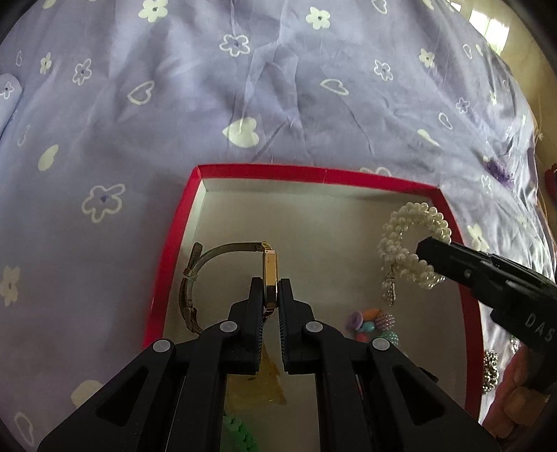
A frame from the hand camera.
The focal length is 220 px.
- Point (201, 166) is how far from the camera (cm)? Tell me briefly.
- Seen from the camera, point (201, 166) lies at a depth of 15.0 cm.
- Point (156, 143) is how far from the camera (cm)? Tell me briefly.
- Seen from the camera, point (156, 143) lies at a depth of 17.2 cm.
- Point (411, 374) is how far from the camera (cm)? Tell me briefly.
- Seen from the camera, point (411, 374) lies at a depth of 4.6 cm.
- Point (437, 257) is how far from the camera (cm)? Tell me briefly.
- Seen from the camera, point (437, 257) lies at a depth of 10.0 cm.
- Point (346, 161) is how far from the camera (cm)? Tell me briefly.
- Seen from the camera, point (346, 161) lies at a depth of 19.3 cm.
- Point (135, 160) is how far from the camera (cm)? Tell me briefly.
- Seen from the camera, point (135, 160) lies at a depth of 15.9 cm.
